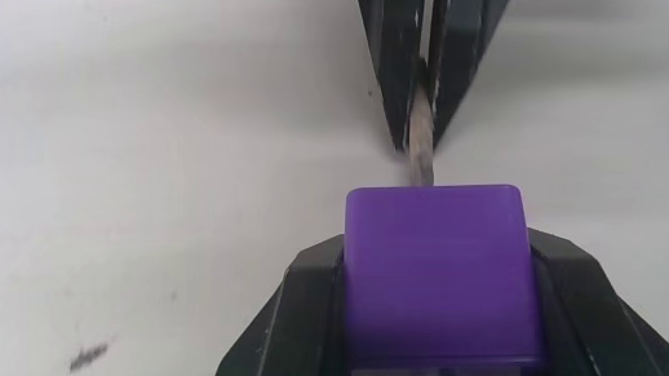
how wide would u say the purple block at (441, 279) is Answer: About 2.8 cm
